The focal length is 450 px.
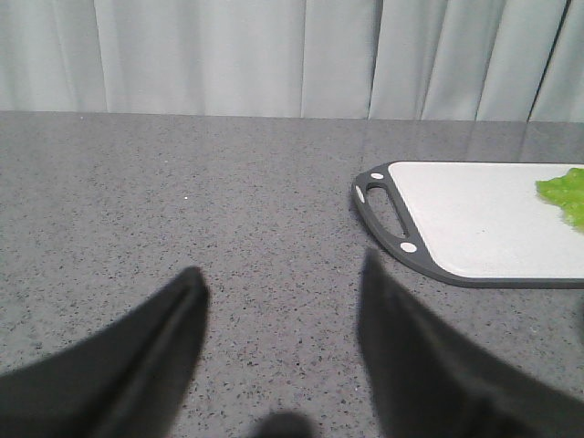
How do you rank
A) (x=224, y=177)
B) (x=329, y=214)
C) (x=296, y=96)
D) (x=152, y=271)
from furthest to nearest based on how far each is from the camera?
1. (x=296, y=96)
2. (x=224, y=177)
3. (x=329, y=214)
4. (x=152, y=271)

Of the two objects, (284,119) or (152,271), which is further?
(284,119)

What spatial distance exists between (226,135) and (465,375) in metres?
0.626

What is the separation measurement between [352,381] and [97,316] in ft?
0.647

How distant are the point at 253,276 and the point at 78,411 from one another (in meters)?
0.333

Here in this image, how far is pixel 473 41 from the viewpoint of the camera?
714 millimetres

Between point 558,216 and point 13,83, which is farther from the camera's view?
point 13,83

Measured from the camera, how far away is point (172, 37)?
684mm

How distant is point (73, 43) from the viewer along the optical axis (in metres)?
0.680

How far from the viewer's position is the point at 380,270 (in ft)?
0.384

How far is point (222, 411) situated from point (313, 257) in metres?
0.170

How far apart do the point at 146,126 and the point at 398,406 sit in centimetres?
66.3

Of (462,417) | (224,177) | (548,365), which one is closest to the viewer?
(462,417)

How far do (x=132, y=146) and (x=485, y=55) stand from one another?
1.872 feet

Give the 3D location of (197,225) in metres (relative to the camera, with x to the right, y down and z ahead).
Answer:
(-0.097, 0.028, 0.456)

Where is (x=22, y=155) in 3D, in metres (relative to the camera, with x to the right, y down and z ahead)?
(-0.349, -0.056, 0.583)

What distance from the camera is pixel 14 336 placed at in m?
0.325

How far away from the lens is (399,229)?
1.520 feet

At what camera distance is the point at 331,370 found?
0.309m

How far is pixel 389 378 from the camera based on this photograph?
0.099 meters

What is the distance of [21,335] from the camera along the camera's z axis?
0.326 m

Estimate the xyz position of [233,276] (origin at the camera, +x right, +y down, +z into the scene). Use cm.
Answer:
(-5.2, 6.8, 39.0)

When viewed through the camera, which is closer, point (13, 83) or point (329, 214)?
point (329, 214)
